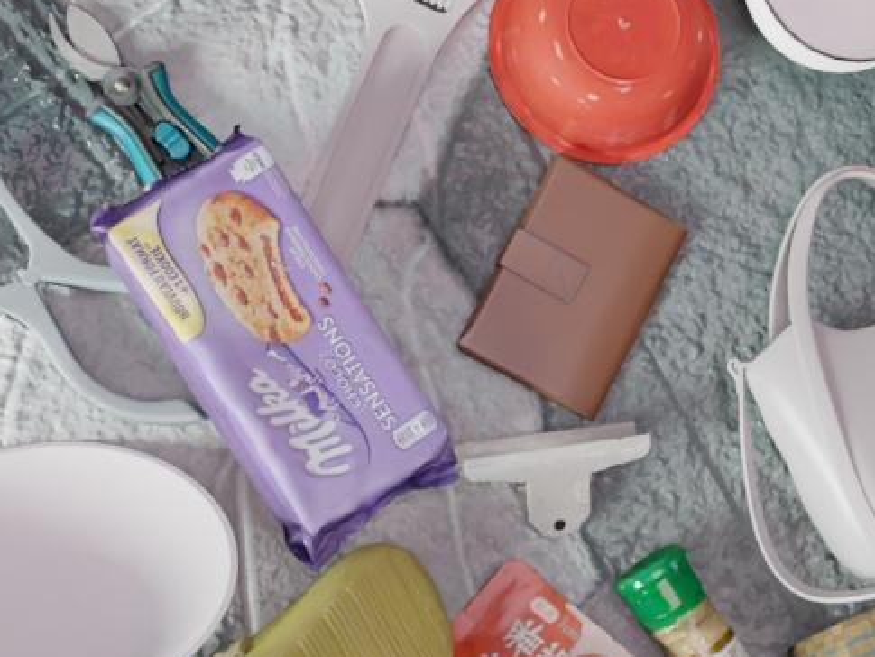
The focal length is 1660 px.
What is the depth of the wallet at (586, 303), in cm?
89.2
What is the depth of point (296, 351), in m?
0.791
